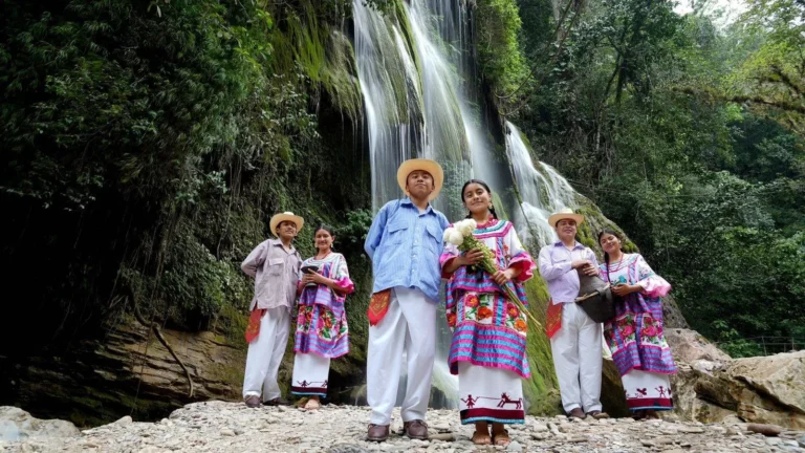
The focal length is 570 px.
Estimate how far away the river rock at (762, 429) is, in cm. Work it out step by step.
Edges: (746, 426), (781, 432)
True size ≈ 21.2 cm
Size in the image = √((781 - 746)² + (432 - 426)²) = 36 px
Depth = focal length × true size / size in the image = 570 × 21.2 / 36 = 335.7 cm
